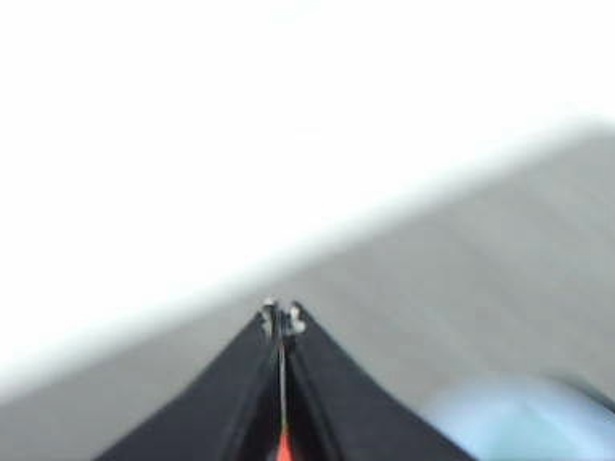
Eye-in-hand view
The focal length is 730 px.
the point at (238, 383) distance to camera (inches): 3.9
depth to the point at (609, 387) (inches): 27.9
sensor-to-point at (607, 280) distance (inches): 33.1
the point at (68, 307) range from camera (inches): 31.7
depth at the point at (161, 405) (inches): 29.1
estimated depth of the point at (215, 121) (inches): 32.4
